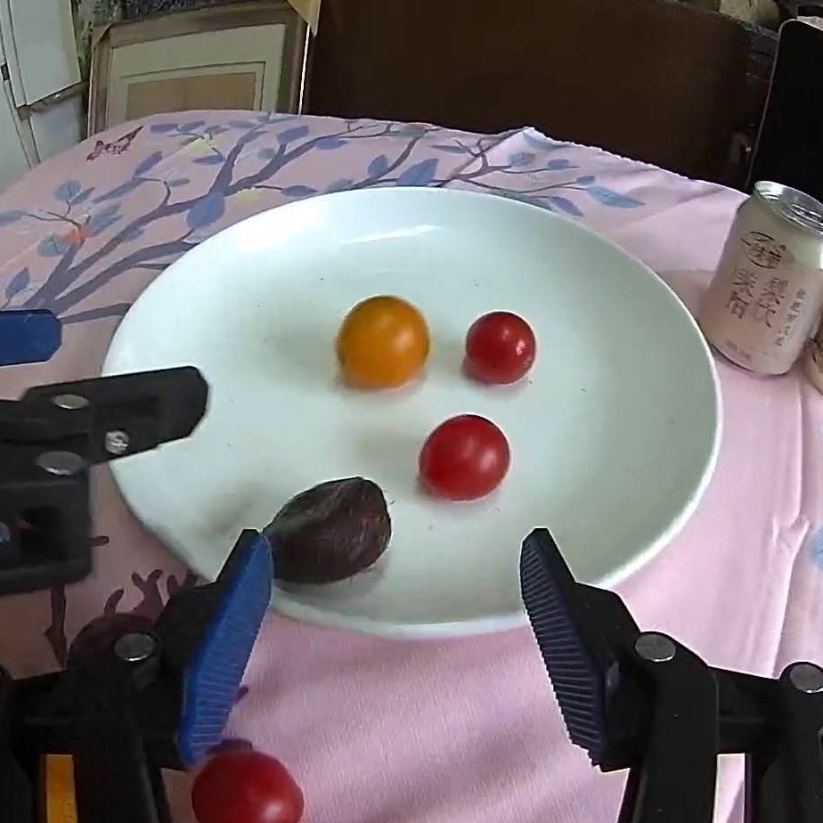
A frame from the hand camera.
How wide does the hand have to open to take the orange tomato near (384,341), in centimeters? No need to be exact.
Approx. 4 centimeters
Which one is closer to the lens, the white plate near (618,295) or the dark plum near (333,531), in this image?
The dark plum
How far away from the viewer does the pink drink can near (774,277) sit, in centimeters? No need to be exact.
Approx. 21 centimeters
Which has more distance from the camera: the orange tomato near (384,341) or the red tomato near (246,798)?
The orange tomato
